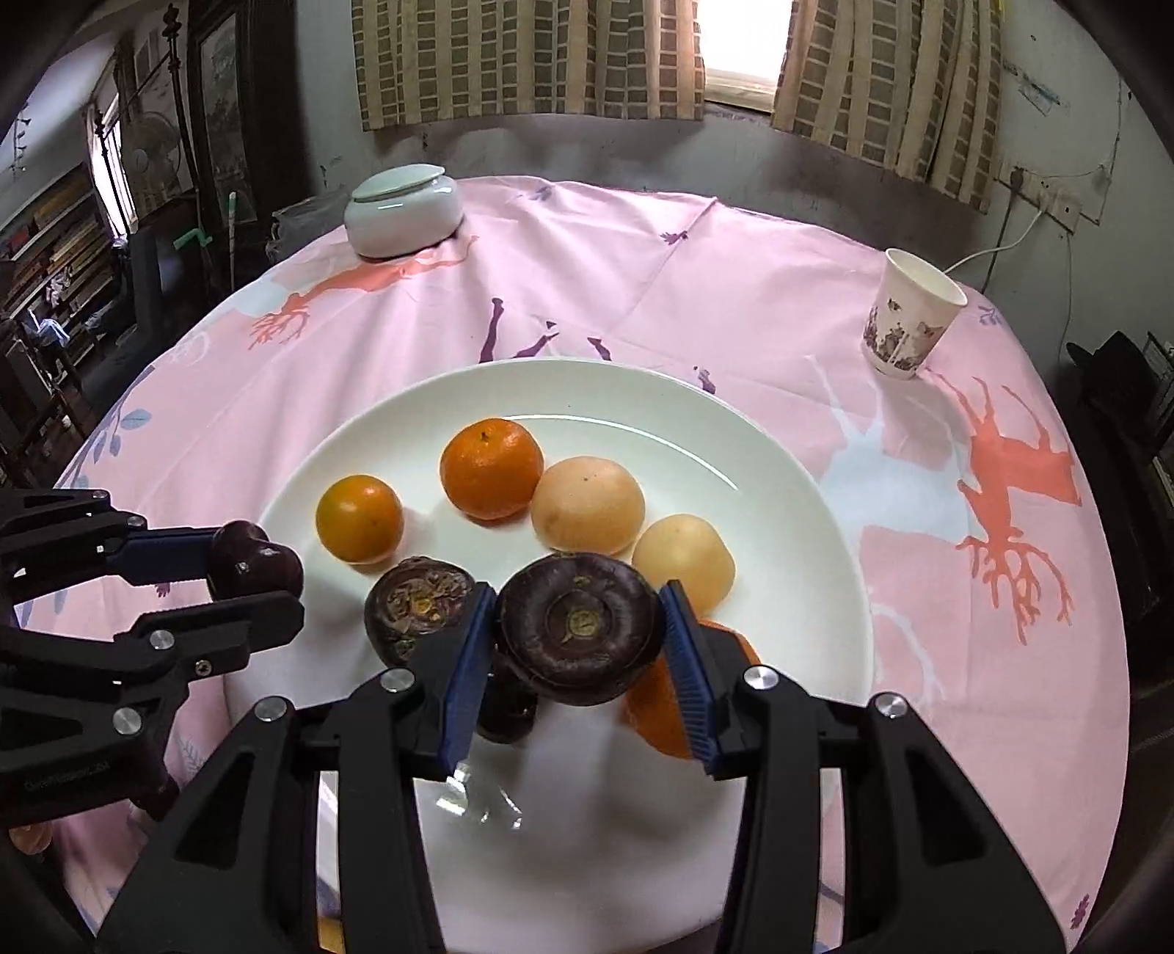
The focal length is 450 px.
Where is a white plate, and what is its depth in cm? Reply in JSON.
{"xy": [577, 839], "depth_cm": 11.8}
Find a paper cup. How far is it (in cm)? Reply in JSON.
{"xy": [919, 299], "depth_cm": 22.4}
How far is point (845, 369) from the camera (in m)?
0.280
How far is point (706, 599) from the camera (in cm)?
15.3
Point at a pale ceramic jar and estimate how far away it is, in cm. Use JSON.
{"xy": [405, 210], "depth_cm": 38.2}
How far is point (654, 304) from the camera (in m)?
0.329
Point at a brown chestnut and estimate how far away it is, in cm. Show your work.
Location: (580, 621)
Edge pixels: (498, 629), (662, 629)
Size in pixels = 662 − 498 = 164 px
True size ≈ 4.1 cm
Depth = focal length × true size / size in pixels = 450 × 4.1 / 164 = 11.2 cm
